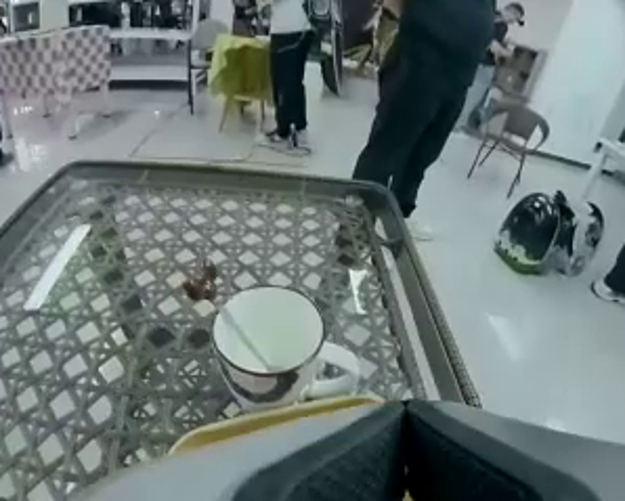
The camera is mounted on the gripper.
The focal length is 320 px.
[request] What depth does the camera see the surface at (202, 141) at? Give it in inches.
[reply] 88 inches
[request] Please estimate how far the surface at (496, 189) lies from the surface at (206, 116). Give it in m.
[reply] 2.52 meters
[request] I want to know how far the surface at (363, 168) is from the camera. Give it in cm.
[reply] 117 centimeters
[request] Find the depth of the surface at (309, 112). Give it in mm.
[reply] 2966 millimeters
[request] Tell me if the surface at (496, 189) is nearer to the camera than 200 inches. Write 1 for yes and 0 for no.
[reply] 1
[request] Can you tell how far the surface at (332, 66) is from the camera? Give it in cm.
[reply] 183 centimeters
